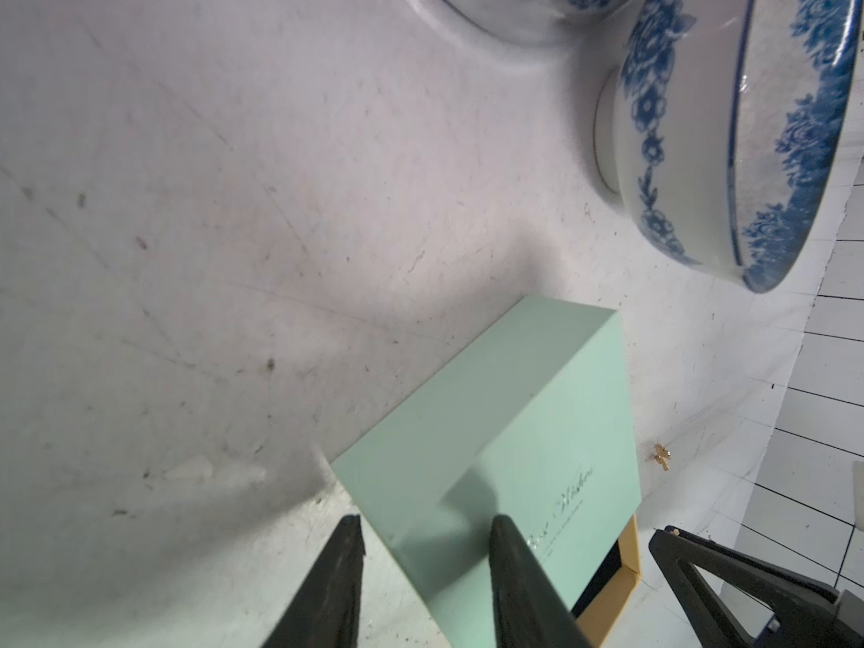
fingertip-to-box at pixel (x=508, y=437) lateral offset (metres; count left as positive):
-0.025
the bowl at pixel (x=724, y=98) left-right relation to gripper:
right
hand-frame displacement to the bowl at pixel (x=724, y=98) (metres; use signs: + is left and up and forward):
[-0.075, 0.094, 0.037]
